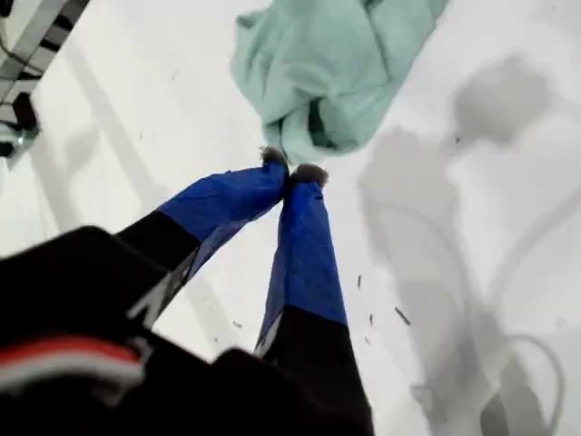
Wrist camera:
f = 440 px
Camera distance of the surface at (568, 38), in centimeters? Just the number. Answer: 27.9
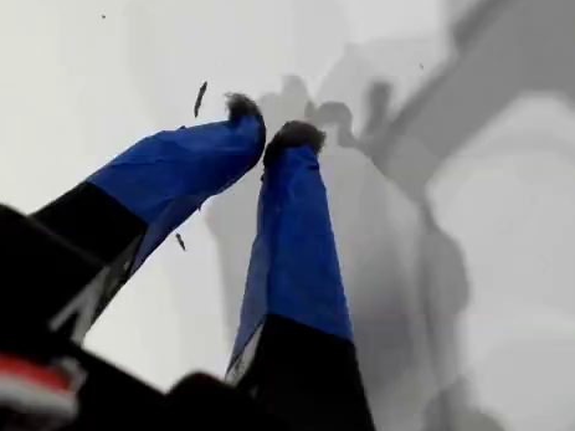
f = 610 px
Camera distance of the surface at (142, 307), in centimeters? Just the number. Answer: 23.0
